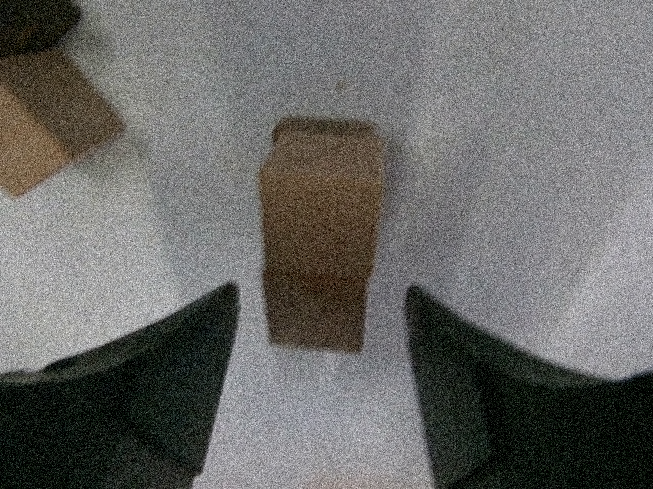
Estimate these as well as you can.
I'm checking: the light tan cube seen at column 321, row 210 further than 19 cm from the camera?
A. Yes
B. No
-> B. No
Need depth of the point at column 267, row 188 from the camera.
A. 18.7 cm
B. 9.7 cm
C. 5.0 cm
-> B. 9.7 cm
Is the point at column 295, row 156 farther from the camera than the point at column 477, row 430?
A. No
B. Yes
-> B. Yes
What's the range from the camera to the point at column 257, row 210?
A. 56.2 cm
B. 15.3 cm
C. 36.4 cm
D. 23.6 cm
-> B. 15.3 cm
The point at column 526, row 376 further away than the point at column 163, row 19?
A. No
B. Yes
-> A. No
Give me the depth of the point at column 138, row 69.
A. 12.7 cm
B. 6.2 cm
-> A. 12.7 cm
